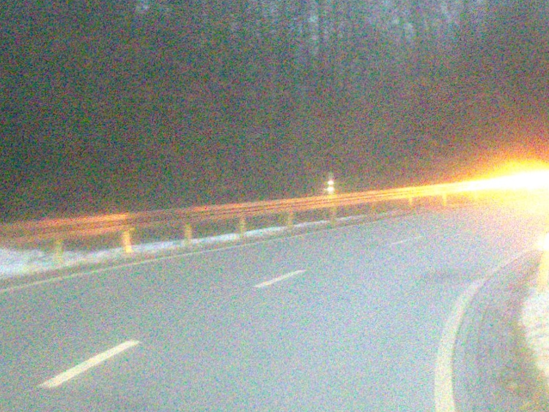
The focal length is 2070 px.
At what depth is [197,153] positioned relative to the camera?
58.9 m

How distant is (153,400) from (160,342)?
4458 millimetres

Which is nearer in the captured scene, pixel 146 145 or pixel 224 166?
pixel 146 145

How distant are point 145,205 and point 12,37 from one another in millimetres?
8118

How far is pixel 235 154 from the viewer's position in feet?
215

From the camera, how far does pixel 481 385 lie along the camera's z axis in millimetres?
15524

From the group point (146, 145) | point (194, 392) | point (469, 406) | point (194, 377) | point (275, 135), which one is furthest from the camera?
point (275, 135)

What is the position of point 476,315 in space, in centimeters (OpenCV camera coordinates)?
(215, 116, 2215)

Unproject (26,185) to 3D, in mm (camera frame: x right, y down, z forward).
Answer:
(-5689, -466, 47394)

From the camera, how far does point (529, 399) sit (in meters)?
14.3

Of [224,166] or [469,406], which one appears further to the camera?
[224,166]

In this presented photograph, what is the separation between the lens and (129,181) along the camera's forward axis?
49.3 metres

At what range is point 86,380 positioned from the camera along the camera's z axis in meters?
15.5

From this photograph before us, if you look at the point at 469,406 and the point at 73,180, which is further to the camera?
the point at 73,180

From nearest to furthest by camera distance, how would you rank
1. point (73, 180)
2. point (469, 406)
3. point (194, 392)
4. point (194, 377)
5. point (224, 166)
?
point (469, 406) → point (194, 392) → point (194, 377) → point (73, 180) → point (224, 166)

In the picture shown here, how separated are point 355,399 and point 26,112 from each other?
34.0 meters

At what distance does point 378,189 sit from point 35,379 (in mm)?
35747

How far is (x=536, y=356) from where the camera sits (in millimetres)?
16796

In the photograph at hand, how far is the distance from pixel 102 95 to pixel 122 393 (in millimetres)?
34899

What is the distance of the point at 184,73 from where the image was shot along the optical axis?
54.1 m

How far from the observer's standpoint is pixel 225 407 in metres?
14.1

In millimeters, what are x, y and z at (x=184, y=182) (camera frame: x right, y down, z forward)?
(-2353, -607, 53916)

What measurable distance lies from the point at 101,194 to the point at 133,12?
482 cm
